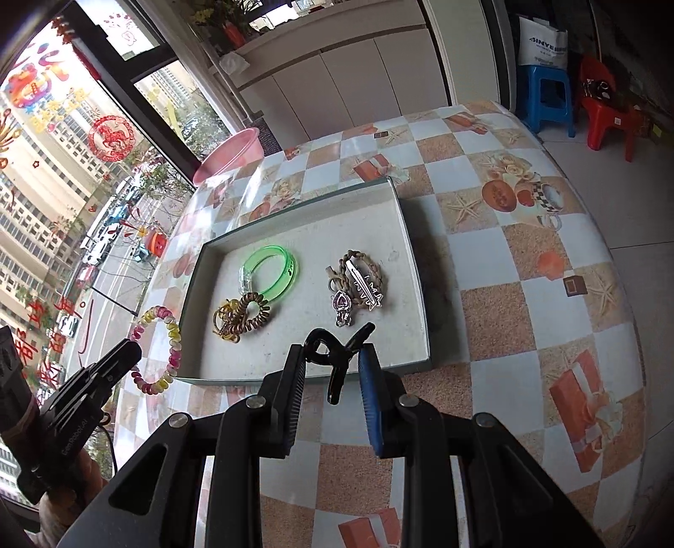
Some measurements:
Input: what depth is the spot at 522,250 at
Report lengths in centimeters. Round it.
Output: It's about 20 cm away.
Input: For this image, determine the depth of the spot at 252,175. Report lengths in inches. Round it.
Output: Roughly 19 in.
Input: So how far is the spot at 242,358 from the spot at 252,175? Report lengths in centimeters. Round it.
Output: Somewhere around 39 cm.
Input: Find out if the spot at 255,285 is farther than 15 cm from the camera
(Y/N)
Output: Y
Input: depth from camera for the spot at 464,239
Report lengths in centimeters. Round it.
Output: 24 cm or so.
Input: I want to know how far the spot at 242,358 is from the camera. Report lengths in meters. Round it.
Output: About 0.27 m.
